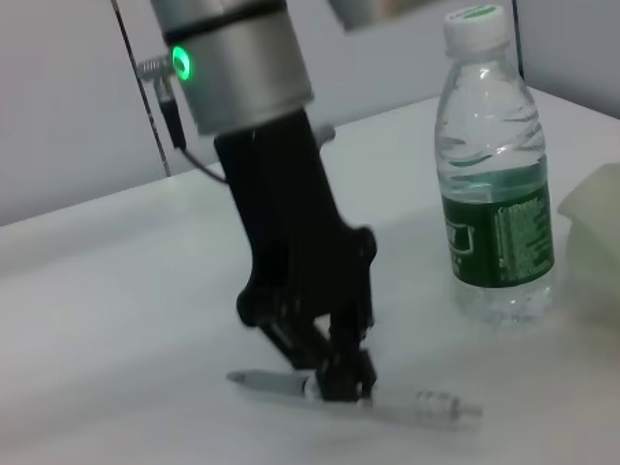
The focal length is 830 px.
[request] If I'm looking through this camera, how far away is the surface at x=499, y=303?
A) 0.930 m
B) 0.481 m
[reply] B
[request] how far away is the surface at x=185, y=339 from the camera in this shot
A) 0.553 m
B) 0.314 m
[reply] A
[request] distance camera the surface at x=314, y=220
A) 0.367 m
B) 0.201 m
[reply] A
